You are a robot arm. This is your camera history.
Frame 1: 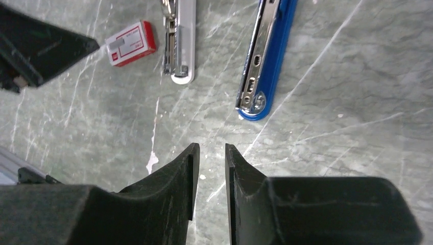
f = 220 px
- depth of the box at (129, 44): 28.0 cm
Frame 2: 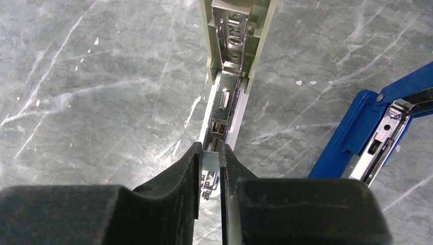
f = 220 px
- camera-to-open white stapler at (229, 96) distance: 14.3 cm
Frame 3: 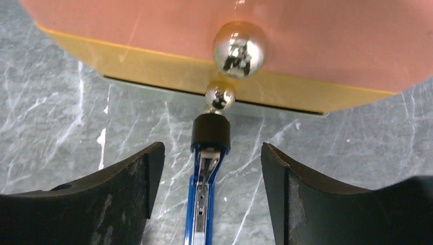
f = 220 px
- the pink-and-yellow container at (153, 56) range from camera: 13.2 cm
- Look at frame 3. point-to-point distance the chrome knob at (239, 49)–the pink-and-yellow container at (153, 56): 6.6 cm
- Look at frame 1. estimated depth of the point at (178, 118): 28.4 cm
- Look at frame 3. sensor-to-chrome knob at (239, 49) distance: 8.7 cm
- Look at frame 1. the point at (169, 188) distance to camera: 7.7 cm
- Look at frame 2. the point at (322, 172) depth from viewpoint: 17.3 cm
